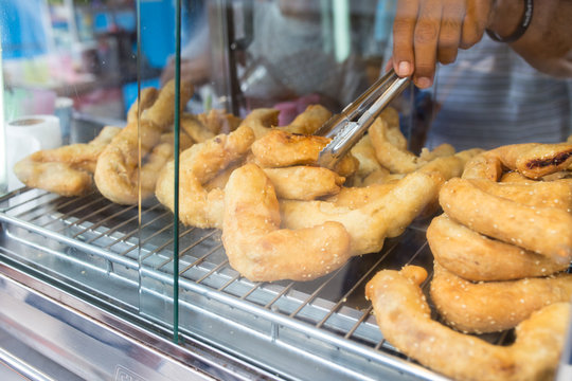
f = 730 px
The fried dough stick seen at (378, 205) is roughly fifty millimetres across.
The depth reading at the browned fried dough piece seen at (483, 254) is five hundred twelve millimetres.
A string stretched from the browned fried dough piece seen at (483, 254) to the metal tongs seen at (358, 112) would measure one hundred seventy-six millimetres.
